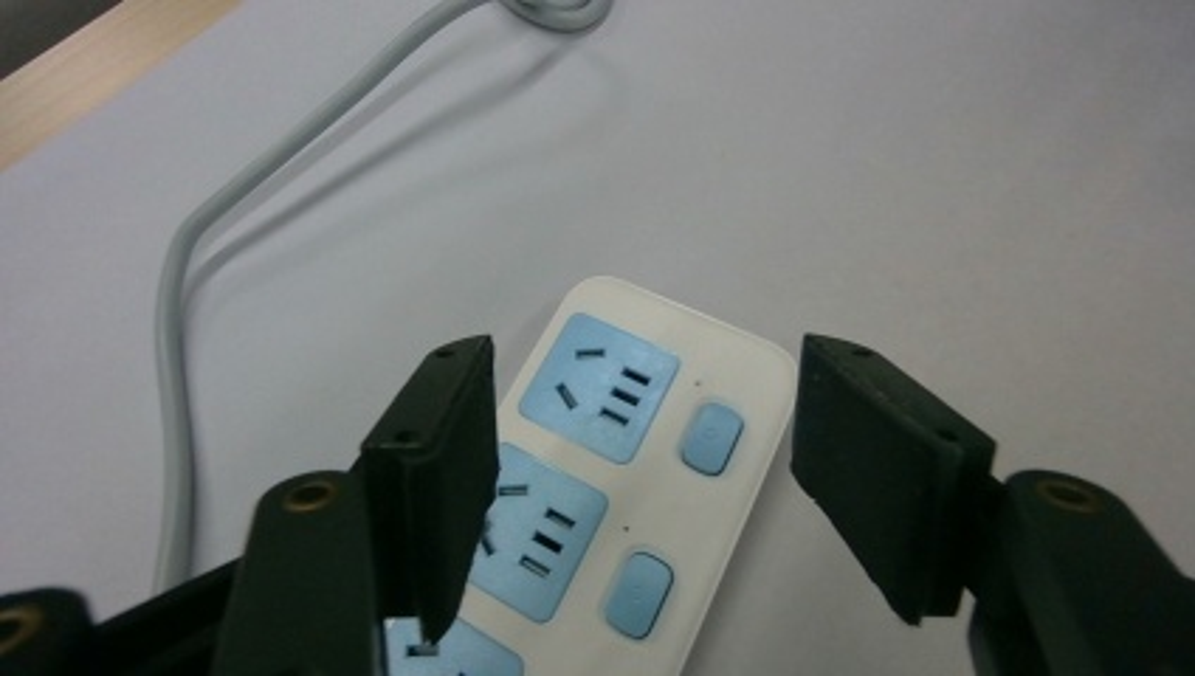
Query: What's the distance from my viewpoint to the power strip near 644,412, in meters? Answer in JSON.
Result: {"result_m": 0.163}
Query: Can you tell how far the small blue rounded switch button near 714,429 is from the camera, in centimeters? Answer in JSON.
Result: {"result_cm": 15.9}
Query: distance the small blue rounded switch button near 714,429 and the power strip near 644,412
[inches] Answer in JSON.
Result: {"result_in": 0.7}
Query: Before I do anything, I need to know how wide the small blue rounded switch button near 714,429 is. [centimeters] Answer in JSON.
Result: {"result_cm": 1.3}
